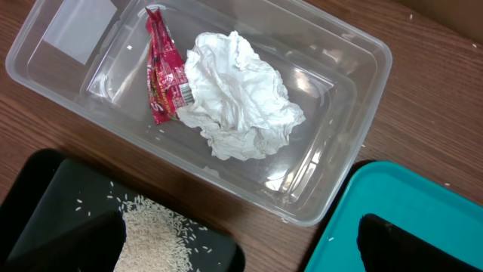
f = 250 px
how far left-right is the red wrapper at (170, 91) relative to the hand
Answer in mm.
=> Should be 87 mm to the left.
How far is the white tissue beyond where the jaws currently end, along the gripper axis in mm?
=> Around 201 mm forward.
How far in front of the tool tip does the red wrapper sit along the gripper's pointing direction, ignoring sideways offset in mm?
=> The red wrapper is 220 mm ahead.
